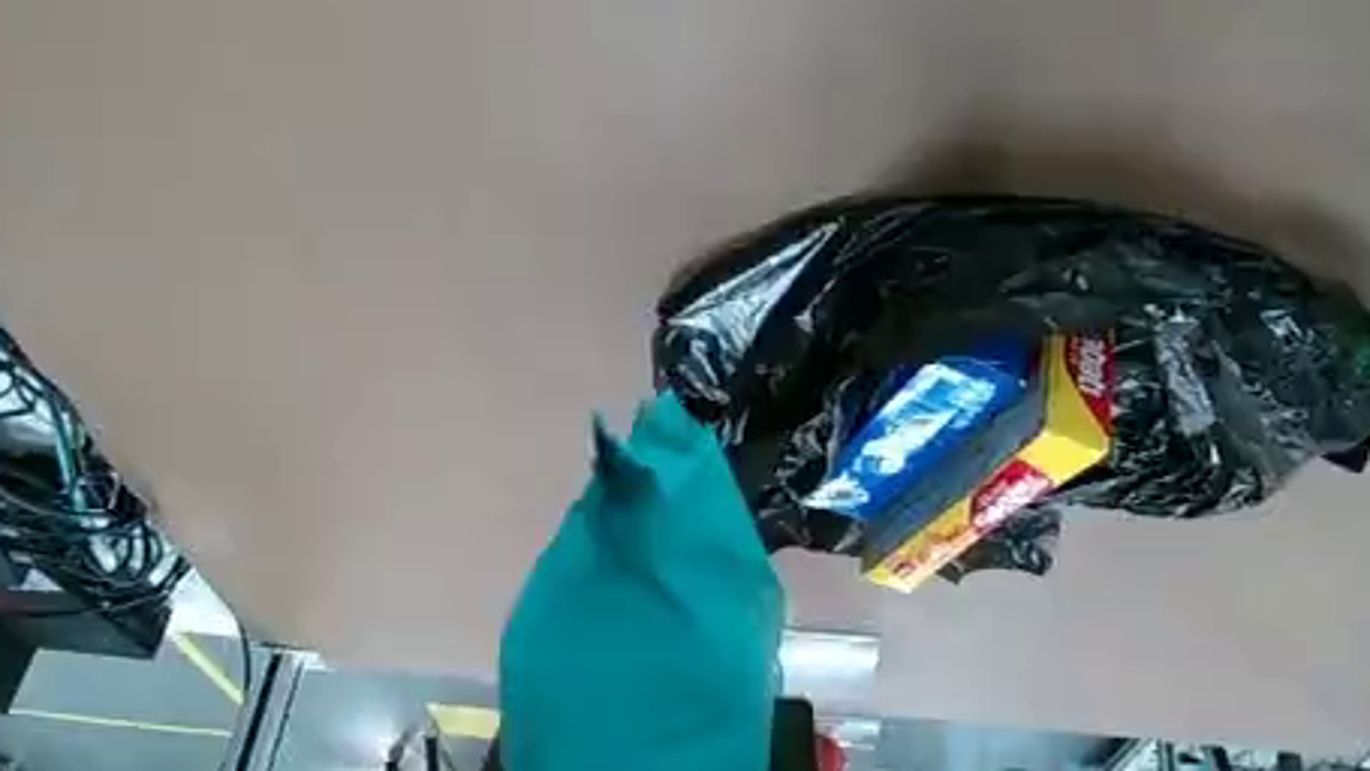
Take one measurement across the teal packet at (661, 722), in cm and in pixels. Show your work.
Real size ≈ 2.8 cm
Opposite edges: (500, 715), (768, 727)
Size in pixels = √((768 - 500)² + (727 - 715)²) = 268 px
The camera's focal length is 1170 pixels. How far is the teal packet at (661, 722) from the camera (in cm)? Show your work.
Distance = focal length × real size / size in pixels = 1170 × 2.8 / 268 = 12.2 cm
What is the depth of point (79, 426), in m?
0.844
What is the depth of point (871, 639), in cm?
103.4
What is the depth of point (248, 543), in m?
0.975
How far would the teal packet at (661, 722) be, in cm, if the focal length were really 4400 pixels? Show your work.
Distance = focal length × real size / size in pixels = 4400 × 2.8 / 268 = 46.0 cm
